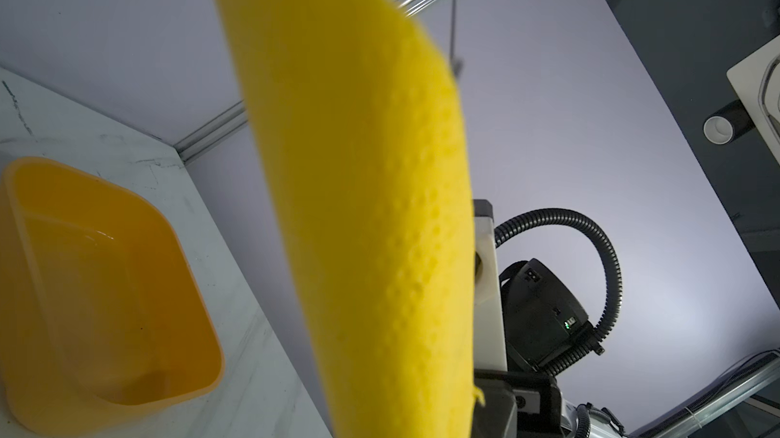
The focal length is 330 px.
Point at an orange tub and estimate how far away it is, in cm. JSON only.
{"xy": [103, 337], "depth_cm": 33.5}
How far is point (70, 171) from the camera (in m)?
0.32
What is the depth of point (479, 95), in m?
0.71
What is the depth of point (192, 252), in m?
0.54
